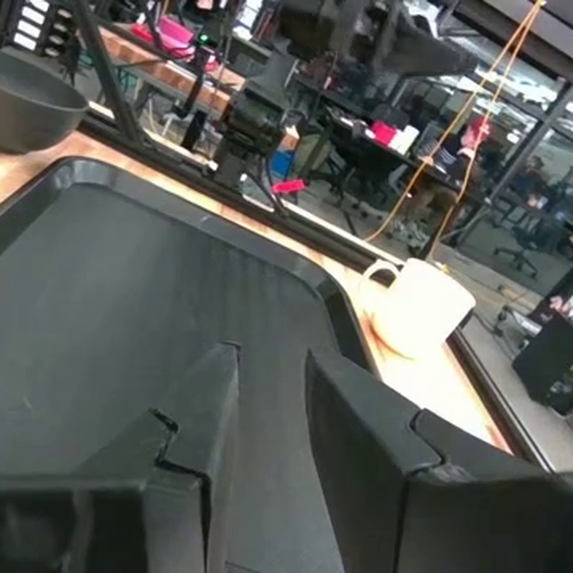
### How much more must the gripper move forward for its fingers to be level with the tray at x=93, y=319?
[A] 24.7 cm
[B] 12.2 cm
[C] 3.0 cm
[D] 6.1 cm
[A] 24.7 cm

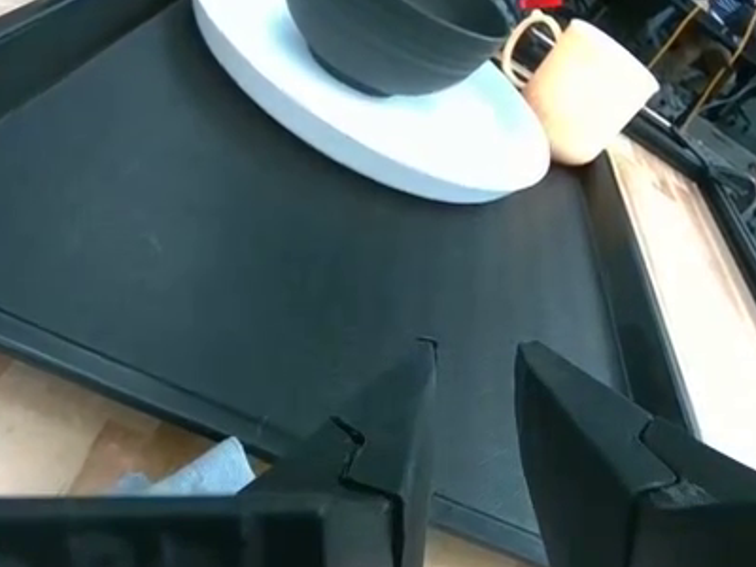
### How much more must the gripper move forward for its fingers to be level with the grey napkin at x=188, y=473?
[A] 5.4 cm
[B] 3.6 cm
[B] 3.6 cm

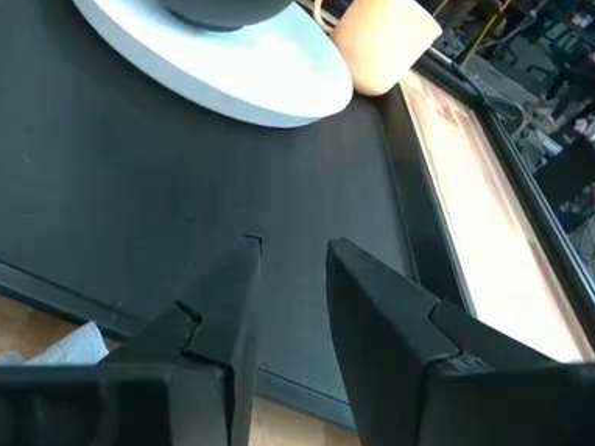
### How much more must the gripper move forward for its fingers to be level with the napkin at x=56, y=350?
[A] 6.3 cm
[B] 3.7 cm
[B] 3.7 cm

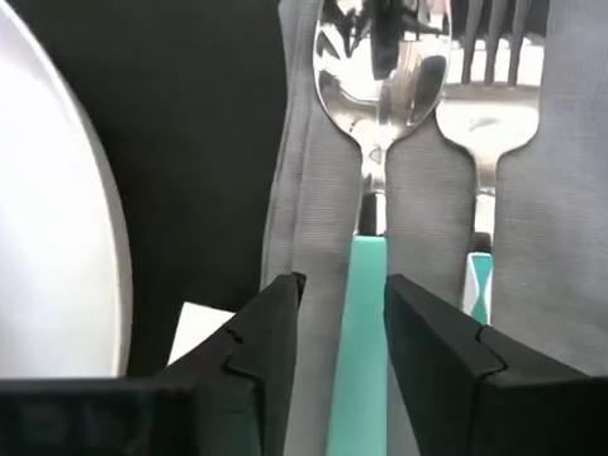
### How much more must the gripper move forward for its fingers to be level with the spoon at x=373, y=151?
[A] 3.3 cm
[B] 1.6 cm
[A] 3.3 cm

